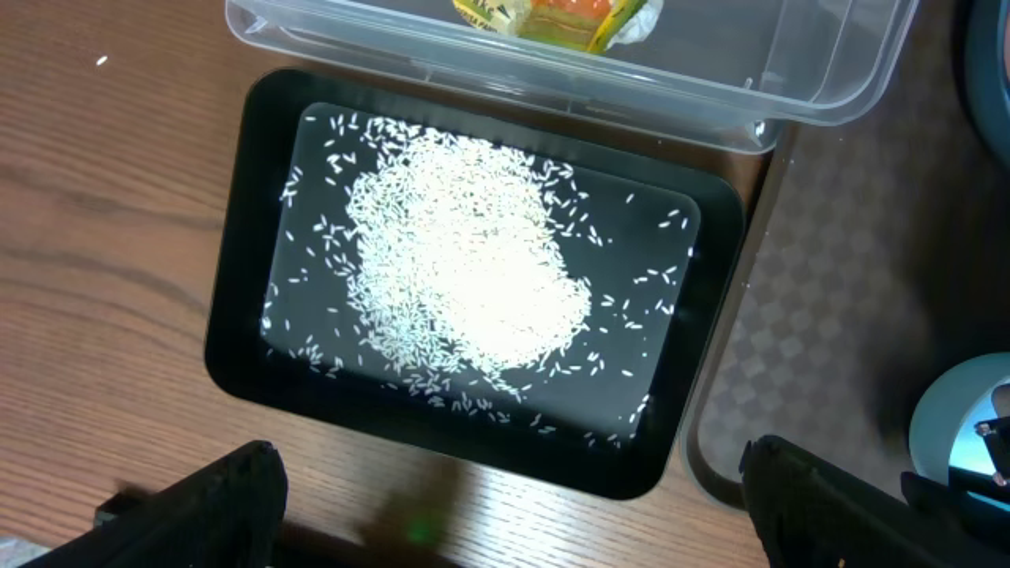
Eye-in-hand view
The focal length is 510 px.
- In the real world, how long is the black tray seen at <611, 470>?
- 282 millimetres.
